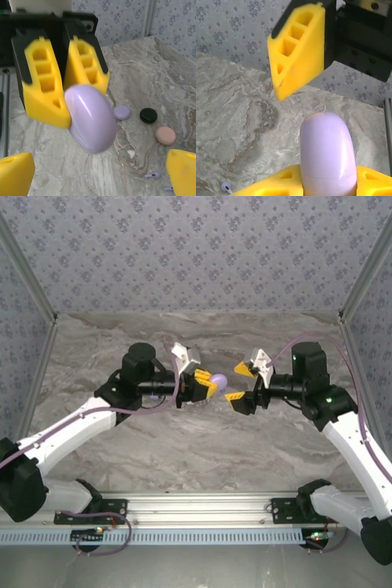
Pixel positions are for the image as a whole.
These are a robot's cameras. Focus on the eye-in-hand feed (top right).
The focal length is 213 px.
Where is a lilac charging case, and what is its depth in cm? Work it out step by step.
Pixel: (327, 159)
Opposite edges: (301, 172), (355, 169)
Size in the image = √((355 − 301)² + (172 − 169)²) = 54 px
Real size ≈ 1.9 cm
Depth = focal length × real size ÷ size in the image = 213 × 1.9 ÷ 54 = 7.5 cm
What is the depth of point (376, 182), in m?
0.07
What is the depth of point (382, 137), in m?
0.57
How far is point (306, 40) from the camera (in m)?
0.14
